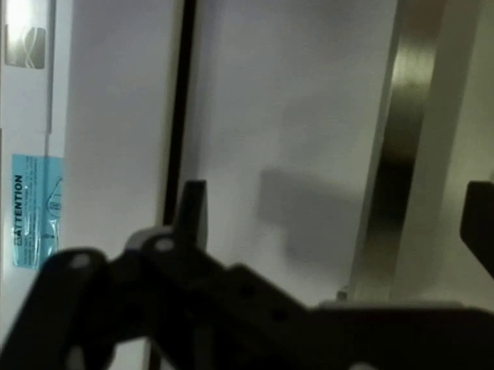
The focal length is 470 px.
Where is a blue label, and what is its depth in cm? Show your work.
Position in the image: (37, 169)
Endpoints: (31, 268), (37, 156)
Span in the image = √((37 − 31)² + (268 − 156)²) = 112 px
True span ≈ 9.1 cm
Distance = focal length × true span ÷ span in the image = 470 × 9.1 ÷ 112 = 38.2 cm
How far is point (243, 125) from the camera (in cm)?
17.1
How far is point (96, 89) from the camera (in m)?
0.165
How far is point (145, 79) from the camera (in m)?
0.164
